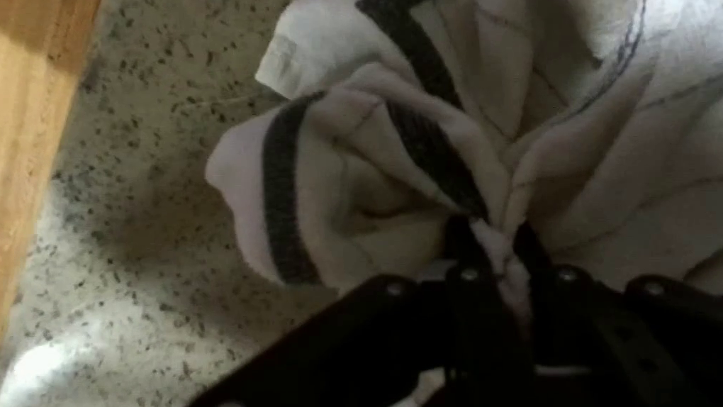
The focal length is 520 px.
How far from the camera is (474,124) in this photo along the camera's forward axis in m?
0.150

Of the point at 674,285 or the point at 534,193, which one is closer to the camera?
the point at 674,285

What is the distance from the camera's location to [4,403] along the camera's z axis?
25.8 cm

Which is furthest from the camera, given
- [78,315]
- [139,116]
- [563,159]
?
[78,315]

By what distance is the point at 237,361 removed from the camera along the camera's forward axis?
23.7 centimetres

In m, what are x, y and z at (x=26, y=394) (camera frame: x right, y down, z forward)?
(-0.156, 0.089, 0.255)

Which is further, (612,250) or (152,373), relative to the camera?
(152,373)

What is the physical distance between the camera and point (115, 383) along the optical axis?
0.247 m

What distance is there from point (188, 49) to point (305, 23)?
61 mm

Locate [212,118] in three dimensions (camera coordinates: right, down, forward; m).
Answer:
(-0.059, -0.034, 0.211)

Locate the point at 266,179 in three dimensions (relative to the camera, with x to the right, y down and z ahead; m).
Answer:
(-0.027, -0.007, 0.152)

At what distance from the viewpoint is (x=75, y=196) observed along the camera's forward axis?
0.748ft

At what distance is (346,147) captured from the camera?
15.4 cm

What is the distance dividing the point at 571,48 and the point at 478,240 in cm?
6.2

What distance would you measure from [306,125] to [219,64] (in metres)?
0.074

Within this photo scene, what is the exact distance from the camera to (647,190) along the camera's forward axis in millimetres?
143

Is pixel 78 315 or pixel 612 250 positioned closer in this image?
pixel 612 250

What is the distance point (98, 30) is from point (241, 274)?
112 millimetres

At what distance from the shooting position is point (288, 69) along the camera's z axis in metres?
0.181

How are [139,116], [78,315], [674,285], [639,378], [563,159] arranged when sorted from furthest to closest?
[78,315]
[139,116]
[563,159]
[674,285]
[639,378]

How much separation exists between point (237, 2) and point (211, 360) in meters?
0.153

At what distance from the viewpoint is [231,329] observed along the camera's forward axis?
233mm

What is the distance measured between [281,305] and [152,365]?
68mm
